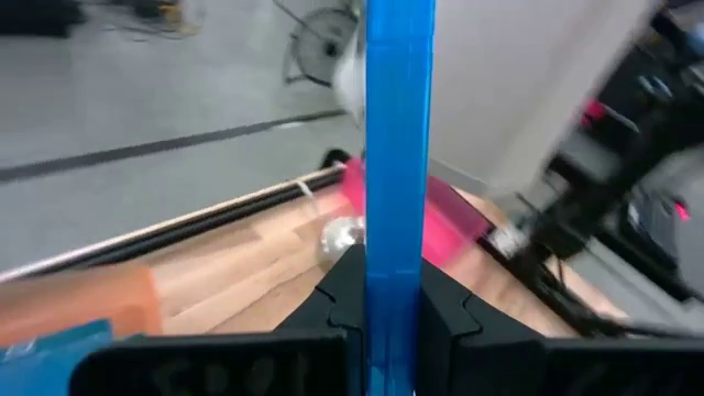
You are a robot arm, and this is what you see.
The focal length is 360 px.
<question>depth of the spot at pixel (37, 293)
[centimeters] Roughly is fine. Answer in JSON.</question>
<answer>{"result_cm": 34}</answer>
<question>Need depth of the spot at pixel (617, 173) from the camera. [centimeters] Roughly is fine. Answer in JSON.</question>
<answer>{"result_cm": 57}</answer>
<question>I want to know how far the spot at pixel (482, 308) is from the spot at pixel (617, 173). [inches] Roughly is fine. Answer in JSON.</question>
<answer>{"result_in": 26}</answer>
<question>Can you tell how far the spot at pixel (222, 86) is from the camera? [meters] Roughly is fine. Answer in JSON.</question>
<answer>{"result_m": 2.33}</answer>
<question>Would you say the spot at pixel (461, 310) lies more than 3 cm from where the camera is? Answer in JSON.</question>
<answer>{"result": true}</answer>
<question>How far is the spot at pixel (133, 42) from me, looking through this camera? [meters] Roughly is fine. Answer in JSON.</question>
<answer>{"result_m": 2.28}</answer>
